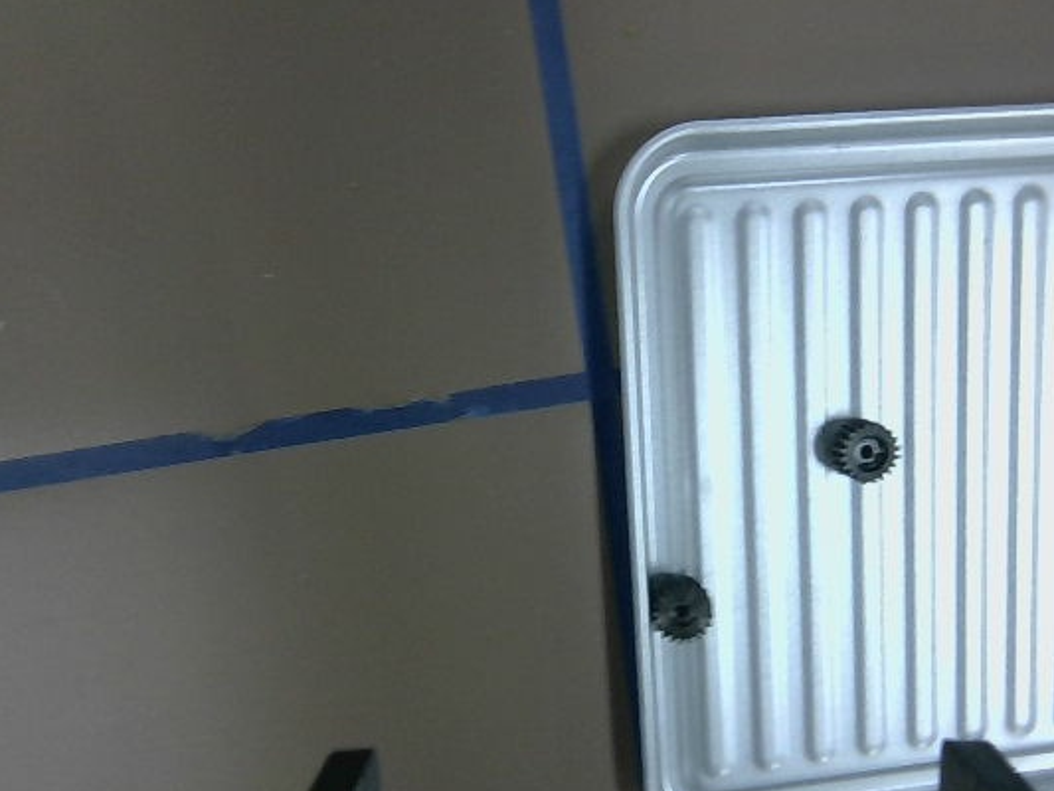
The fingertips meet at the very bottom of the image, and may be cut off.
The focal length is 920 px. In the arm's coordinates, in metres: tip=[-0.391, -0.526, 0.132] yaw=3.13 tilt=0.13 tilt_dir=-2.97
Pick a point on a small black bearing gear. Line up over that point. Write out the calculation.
Small black bearing gear: pixel (681, 602)
Going straight down, the gripper lands at: (558, 554)
Error right in the image ≈ 0.043 m
Error up in the image ≈ -0.020 m
Image right, in the arm's axes = (cos(yaw), sin(yaw)) = (cos(3.13), sin(3.13)) = (-1.000, 0.012)
Image up, in the arm's axes = (-sin(yaw), cos(yaw)) = (-0.012, -1.000)
Move = error right * image right + error up * image up = 0.043 * (-1.000, 0.012) + (-0.020) * (-0.012, -1.000) = (-0.043, 0.021) m
New position = tip + move = (-0.391, -0.526) + (-0.043, 0.021) = (-0.434, -0.505) m
Distance to move = sqrt((-0.043)^2 + 0.021^2) = 0.048 m
Lined up to begin with (within 0.02 m)? 0.048 >= 0.02, so no
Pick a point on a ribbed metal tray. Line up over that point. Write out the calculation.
Ribbed metal tray: pixel (952, 277)
Going straight down, the gripper lands at: (558, 554)
Error right in the image ≈ 0.145 m
Error up in the image ≈ 0.096 m
Image right, in the arm's axes = (cos(yaw), sin(yaw)) = (cos(3.13), sin(3.13)) = (-1.000, 0.012)
Image up, in the arm's axes = (-sin(yaw), cos(yaw)) = (-0.012, -1.000)
Move = error right * image right + error up * image up = 0.145 * (-1.000, 0.012) + 0.096 * (-0.012, -1.000) = (-0.146, -0.094) m
New position = tip + move = (-0.391, -0.526) + (-0.146, -0.094) = (-0.537, -0.620) m
Distance to move = sqrt((-0.146)^2 + (-0.094)^2) = 0.174 m
Lined up to begin with (within 0.02 m)? 0.174 >= 0.02, so no
